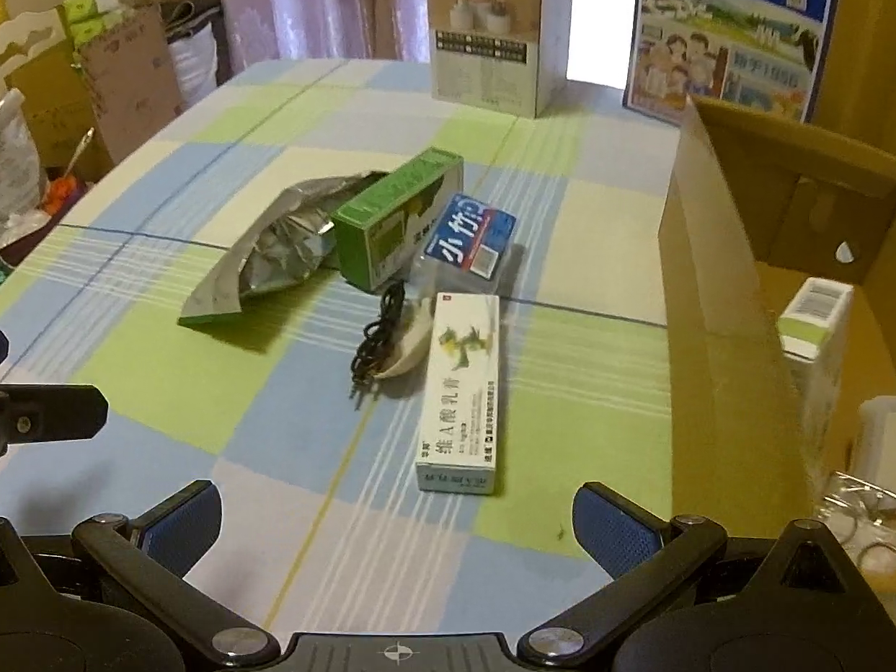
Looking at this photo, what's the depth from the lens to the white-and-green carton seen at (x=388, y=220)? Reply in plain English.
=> In this image, the depth of the white-and-green carton seen at (x=388, y=220) is roughly 356 millimeters.
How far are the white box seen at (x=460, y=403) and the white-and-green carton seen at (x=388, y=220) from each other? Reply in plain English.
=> Taking depth into account, the white box seen at (x=460, y=403) and the white-and-green carton seen at (x=388, y=220) are 144 millimeters apart.
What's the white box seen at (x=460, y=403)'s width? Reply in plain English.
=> The real width of the white box seen at (x=460, y=403) is roughly 38 millimeters.
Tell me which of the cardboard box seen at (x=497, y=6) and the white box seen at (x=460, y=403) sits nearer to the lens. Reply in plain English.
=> Looking at the cardboard box seen at (x=497, y=6) and the white box seen at (x=460, y=403), what sits nearer the lens is the white box.
